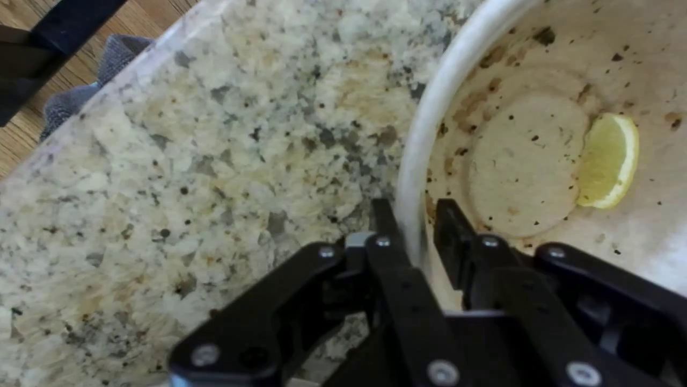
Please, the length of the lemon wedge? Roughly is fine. about 5 cm
